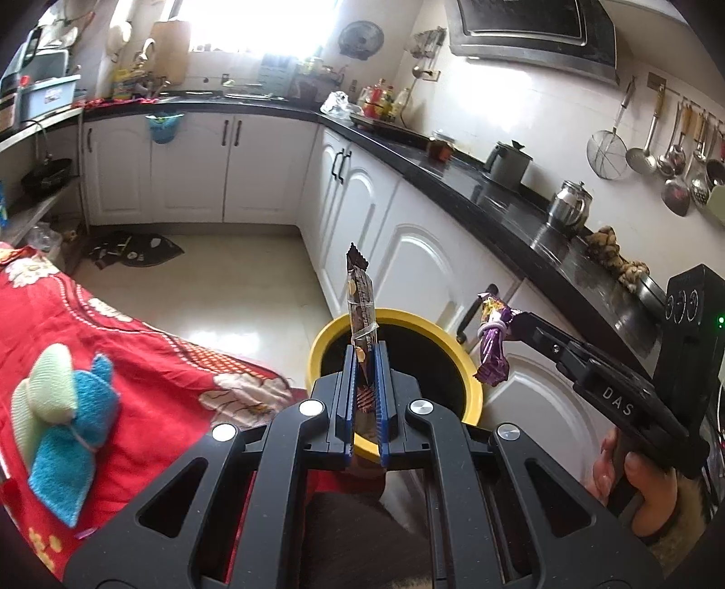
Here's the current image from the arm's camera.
[request] Given the spot at pixel (410, 453) and the spot at pixel (569, 131), return the one farther from the camera.
1: the spot at pixel (569, 131)
2: the spot at pixel (410, 453)
[reply] 1
[request] What's the depth to the spot at pixel (166, 406)?
1: 0.032 metres
2: 0.109 metres
3: 0.201 metres
4: 0.059 metres
[reply] 3
[request] I'd like the distance from the camera to the spot at pixel (157, 352).
1: 0.515 metres
2: 1.107 metres
3: 0.112 metres
4: 0.240 metres
[reply] 4
[request] Please report the distance between the lens and the spot at pixel (188, 180).
1: 0.138 metres
2: 1.105 metres
3: 0.276 metres
4: 0.552 metres
[reply] 2
[request] Depth estimate for the spot at pixel (195, 97), please.
1: 0.114 metres
2: 0.235 metres
3: 0.487 metres
4: 1.008 metres
[reply] 4
